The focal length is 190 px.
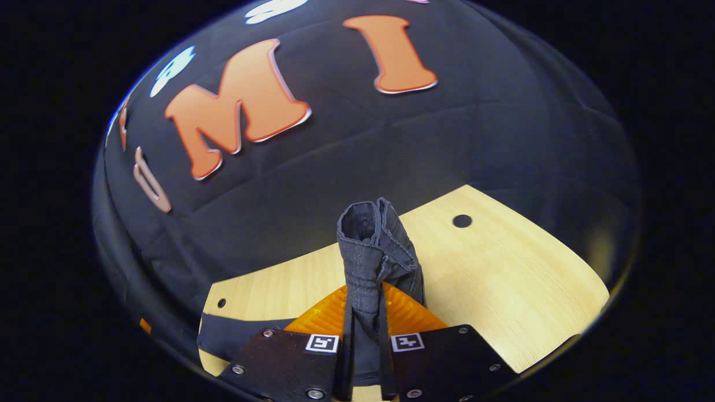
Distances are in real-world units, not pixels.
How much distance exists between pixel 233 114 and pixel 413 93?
1.361 ft

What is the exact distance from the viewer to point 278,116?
1.107 ft

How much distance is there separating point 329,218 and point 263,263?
31.5 cm

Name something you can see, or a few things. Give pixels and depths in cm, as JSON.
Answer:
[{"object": "jeans", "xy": [375, 249], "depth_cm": 11.8}, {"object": "table", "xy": [511, 283], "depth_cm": 20.2}]

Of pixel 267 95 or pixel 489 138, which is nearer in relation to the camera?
pixel 267 95

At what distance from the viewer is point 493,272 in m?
0.245

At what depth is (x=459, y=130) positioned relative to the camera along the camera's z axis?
426 millimetres

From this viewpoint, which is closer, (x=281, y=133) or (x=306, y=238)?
(x=281, y=133)

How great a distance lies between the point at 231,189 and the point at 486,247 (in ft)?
2.025

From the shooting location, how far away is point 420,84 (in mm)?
343

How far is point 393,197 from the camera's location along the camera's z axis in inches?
19.80

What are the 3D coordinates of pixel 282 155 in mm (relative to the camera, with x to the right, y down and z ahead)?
(-170, -119, 390)

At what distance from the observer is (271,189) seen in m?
0.429

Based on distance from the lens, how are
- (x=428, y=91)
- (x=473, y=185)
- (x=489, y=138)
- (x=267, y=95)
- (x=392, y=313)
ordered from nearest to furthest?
(x=392, y=313)
(x=267, y=95)
(x=428, y=91)
(x=489, y=138)
(x=473, y=185)

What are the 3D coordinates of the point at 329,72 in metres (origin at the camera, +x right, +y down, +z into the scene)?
(-0.062, -0.310, 0.303)

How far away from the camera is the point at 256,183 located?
412 mm

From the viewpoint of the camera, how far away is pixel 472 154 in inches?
18.52

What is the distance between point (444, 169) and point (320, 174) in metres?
0.342
